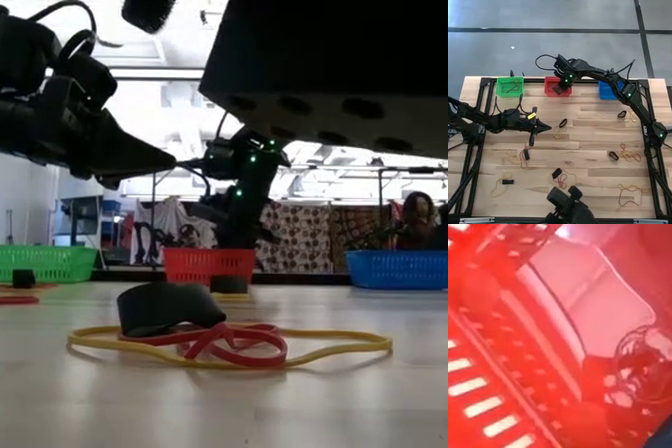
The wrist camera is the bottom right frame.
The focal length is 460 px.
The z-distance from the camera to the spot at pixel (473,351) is 137 mm.
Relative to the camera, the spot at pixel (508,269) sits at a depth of 134 mm.
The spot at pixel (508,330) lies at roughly 135 mm from the camera.
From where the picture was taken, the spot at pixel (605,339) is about 124 mm away.
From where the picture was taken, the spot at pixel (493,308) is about 136 mm away.
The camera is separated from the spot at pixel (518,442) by 128 mm.
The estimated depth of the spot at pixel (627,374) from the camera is 122 mm.
